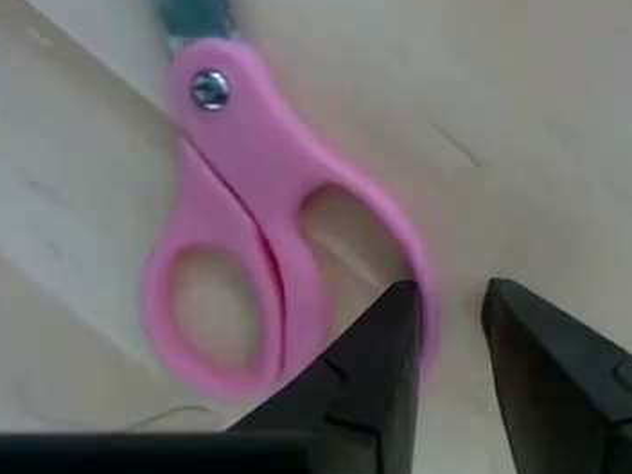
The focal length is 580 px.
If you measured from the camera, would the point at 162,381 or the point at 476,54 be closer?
The point at 476,54, it seems.
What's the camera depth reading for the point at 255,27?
4.0 in from the camera.
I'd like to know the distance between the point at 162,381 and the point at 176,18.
roughly 2.8 in
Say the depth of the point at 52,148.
Approximately 4.6 in.
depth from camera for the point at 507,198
Approximately 3.9 in.
